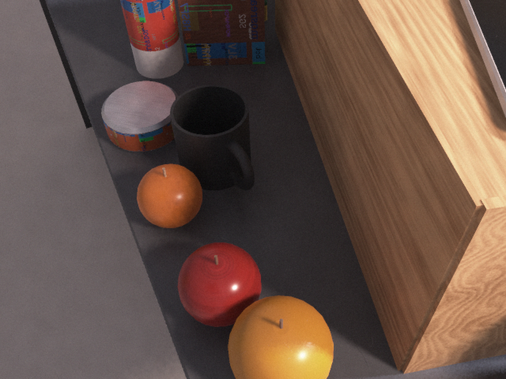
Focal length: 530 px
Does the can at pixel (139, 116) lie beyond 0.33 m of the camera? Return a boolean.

True

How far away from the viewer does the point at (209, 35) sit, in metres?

0.635 m

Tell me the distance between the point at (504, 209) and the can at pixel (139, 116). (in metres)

0.397 m

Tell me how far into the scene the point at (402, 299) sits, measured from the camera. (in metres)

0.377 m

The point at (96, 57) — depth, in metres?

0.687 m

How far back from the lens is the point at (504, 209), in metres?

0.255 m

